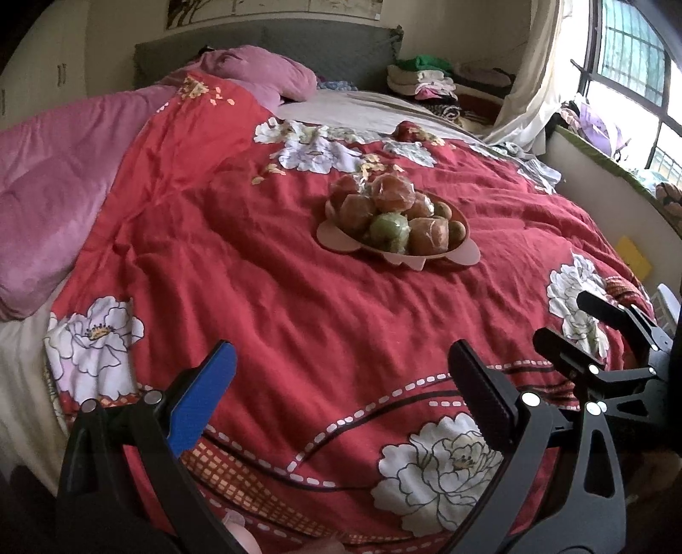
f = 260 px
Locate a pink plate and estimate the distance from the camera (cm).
(465, 256), 22.7 cm
